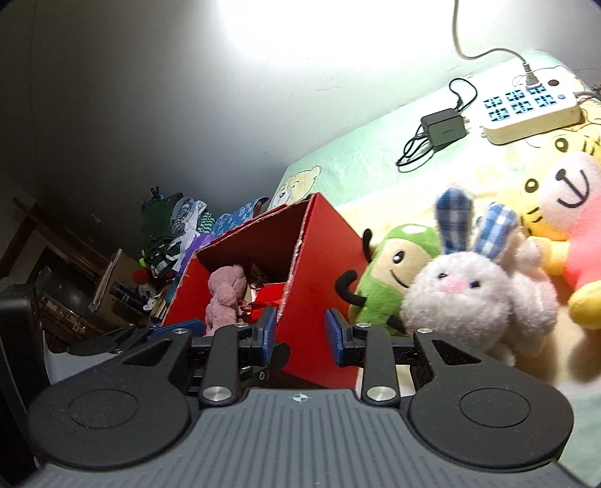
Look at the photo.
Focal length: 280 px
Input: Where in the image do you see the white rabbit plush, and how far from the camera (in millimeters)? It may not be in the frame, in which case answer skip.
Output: [462, 296], 147 millimeters
